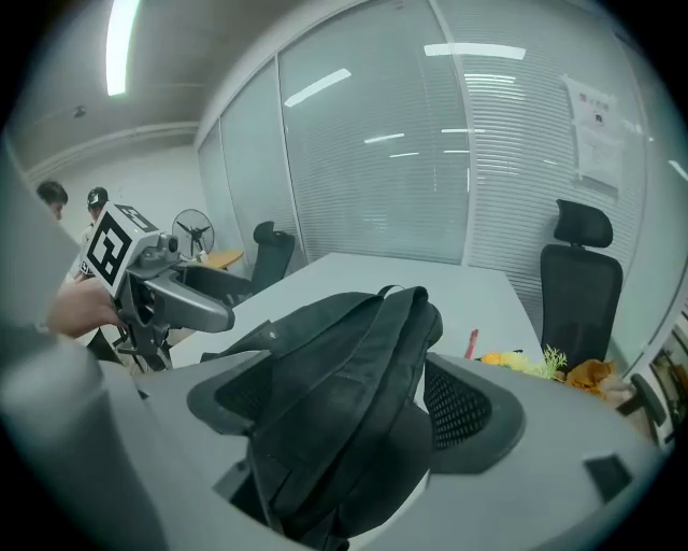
Estimate how far from the lens point x=364, y=222 is. Report lengths in mm.
=> 891 millimeters
camera to point x=482, y=312 distance pls
Report lengths in mm.
=> 407 millimeters
Distance, point x=479, y=208 to point x=321, y=152 (mm)?
=> 885 millimeters
what is distance between point x=364, y=287 and point x=482, y=312
Report lengths in mm.
=> 415 millimeters
Estimate the distance between the camera and point x=245, y=142. Report lengths in mm.
=> 1080 millimeters
